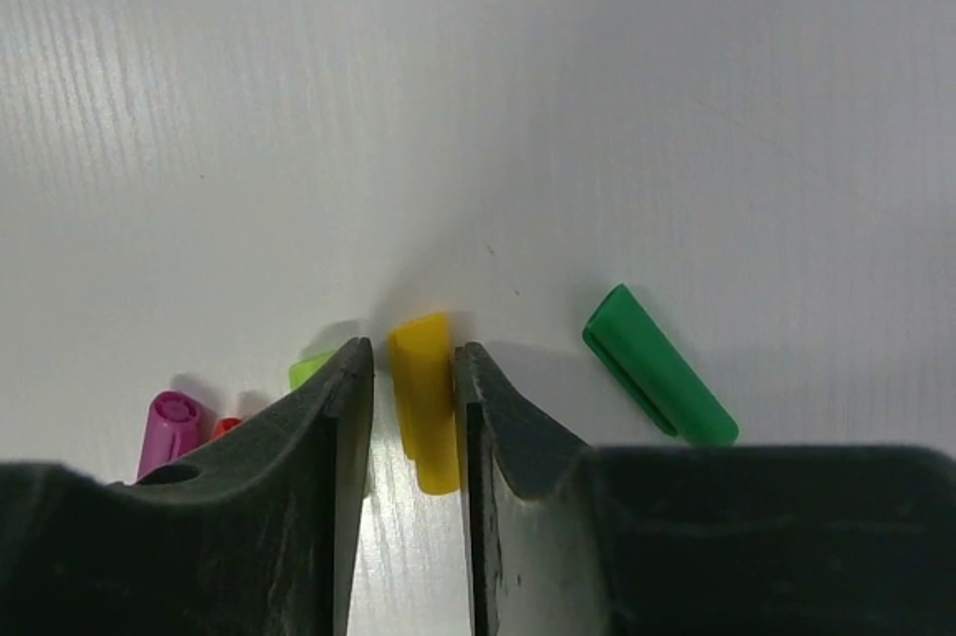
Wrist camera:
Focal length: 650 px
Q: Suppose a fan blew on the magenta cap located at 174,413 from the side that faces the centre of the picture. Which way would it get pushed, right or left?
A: left
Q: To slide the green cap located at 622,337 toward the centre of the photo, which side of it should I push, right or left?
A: right
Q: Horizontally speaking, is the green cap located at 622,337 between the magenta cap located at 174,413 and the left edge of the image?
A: no
